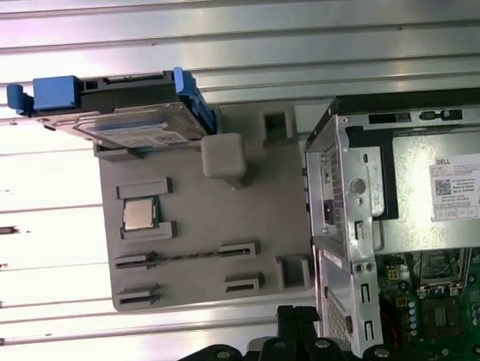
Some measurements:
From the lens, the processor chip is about 36 cm away.
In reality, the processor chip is 4 cm wide.
